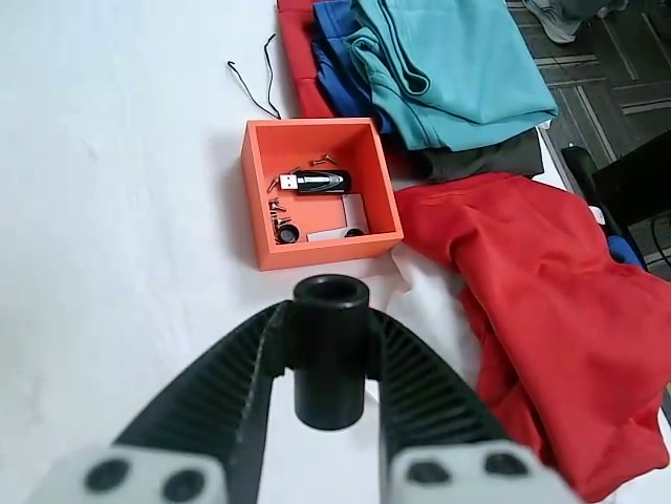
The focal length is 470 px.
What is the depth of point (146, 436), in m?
0.086
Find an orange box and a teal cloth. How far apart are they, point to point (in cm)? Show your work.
Orange box: at (283, 146), depth ≈ 37.2 cm
Teal cloth: at (448, 67), depth ≈ 38.9 cm
Offset in the image plane ≈ 14.9 cm
Depth offset = 38.9 − 37.2 = 1.7 cm
Total distance = √(offset in the image plane² + depth offset²) = √(14.9² + 1.7²) = 15.0 cm
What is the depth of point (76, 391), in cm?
30.0
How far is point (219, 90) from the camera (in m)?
0.393
